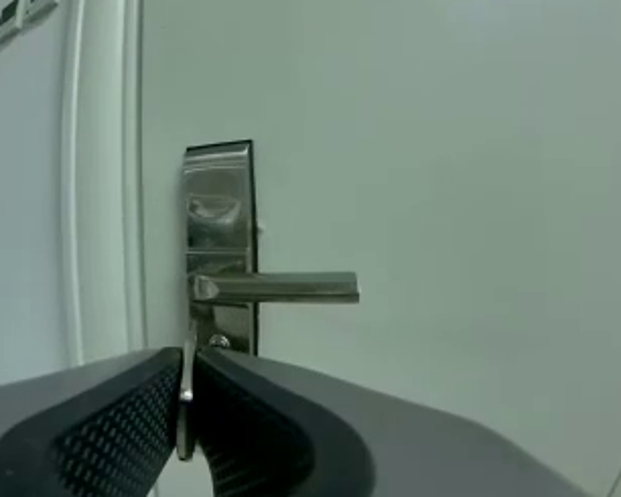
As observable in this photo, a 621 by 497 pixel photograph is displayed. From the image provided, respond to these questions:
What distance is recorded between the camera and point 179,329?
30.4 cm

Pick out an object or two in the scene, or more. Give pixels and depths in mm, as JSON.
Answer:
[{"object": "plate", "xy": [220, 205], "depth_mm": 277}, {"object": "key", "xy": [185, 408], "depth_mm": 98}]

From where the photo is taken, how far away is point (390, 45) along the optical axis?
0.250 m

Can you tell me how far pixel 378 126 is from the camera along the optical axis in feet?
0.858

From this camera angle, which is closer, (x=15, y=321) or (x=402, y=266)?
(x=402, y=266)

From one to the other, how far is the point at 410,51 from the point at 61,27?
1.542ft

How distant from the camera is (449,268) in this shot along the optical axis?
27.0 centimetres

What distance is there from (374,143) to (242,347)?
0.723 feet

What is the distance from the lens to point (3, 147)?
0.313m

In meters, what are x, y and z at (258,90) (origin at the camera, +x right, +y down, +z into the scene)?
(-0.041, -0.149, 0.267)

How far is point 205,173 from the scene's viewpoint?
27.6cm

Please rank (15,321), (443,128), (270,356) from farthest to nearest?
(15,321) → (270,356) → (443,128)

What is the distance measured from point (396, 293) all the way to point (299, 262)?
88 mm

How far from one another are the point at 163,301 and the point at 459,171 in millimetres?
309

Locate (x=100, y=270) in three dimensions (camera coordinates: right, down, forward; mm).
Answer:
(-237, 32, 297)

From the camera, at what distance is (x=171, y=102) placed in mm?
276

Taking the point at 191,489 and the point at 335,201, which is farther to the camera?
the point at 191,489

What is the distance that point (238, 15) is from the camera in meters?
0.257
